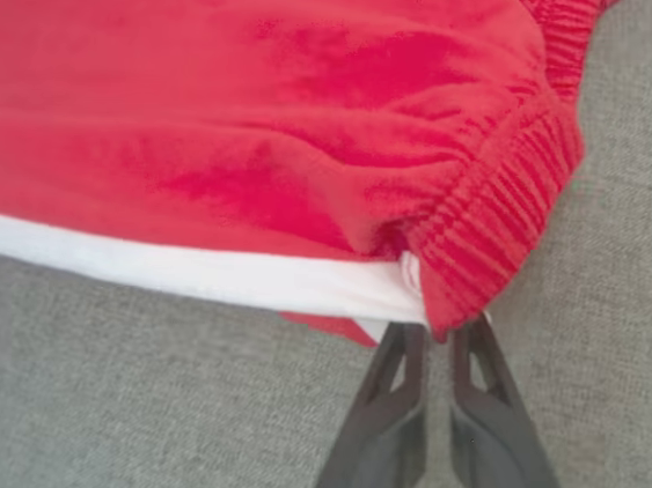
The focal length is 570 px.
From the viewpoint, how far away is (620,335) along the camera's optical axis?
0.397ft

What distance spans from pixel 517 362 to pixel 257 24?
0.105m

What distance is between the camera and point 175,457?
14.3 cm

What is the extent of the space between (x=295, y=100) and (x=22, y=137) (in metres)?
0.069

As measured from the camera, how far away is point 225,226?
125 mm

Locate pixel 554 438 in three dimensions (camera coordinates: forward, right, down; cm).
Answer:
(11.8, 5.0, 4.4)

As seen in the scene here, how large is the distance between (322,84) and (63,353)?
0.095 metres

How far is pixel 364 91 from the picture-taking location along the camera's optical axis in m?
0.131

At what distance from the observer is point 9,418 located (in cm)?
16.0

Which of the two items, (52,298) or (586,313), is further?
(52,298)

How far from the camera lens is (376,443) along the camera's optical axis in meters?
0.072

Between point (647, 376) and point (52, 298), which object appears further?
point (52, 298)

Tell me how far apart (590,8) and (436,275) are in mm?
91

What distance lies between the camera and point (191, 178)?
13.2 cm

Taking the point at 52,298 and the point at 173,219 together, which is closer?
the point at 173,219

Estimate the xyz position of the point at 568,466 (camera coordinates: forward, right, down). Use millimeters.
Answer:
(116, 52, 49)

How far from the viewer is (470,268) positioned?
93 mm
